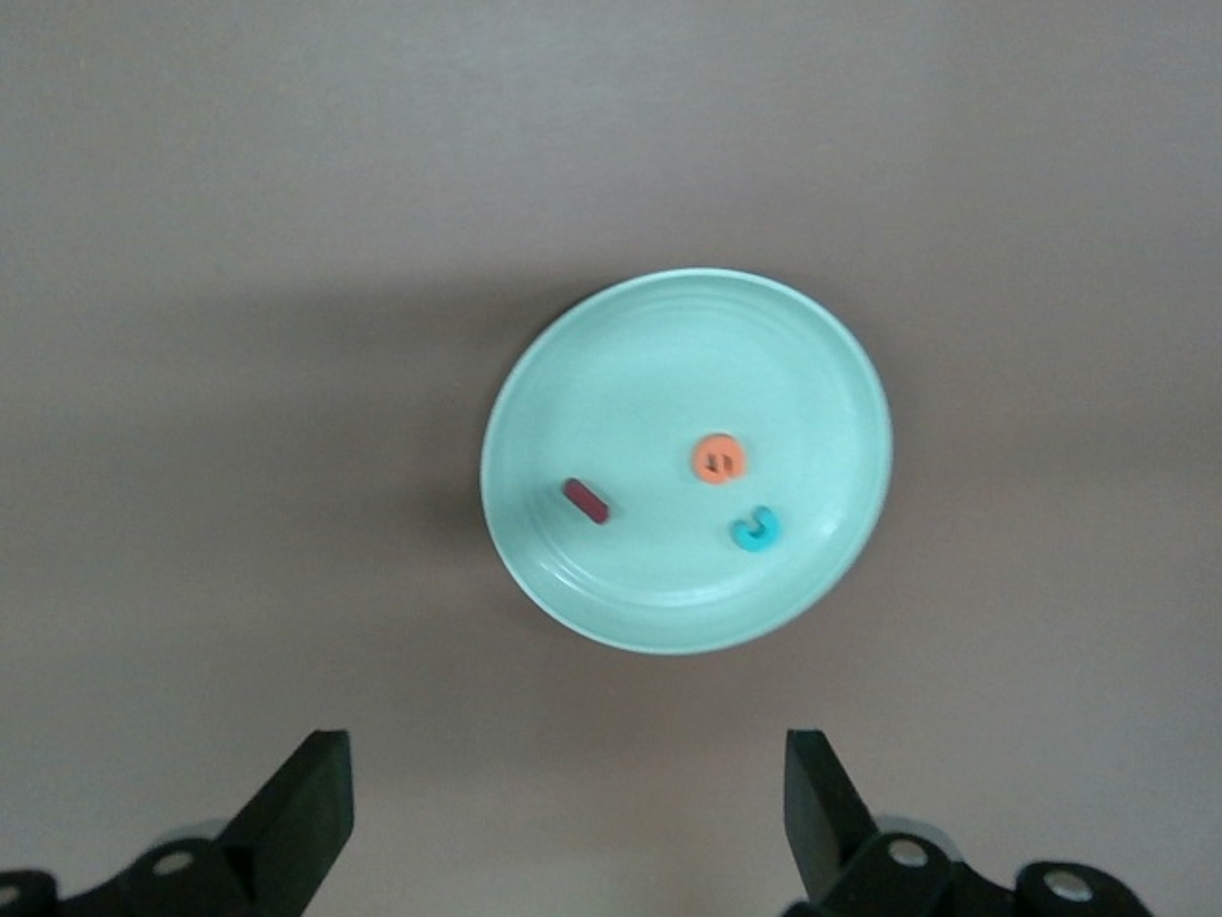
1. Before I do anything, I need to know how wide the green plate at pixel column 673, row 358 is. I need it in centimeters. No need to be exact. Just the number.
20
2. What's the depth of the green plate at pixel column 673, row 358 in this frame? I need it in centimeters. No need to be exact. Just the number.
35
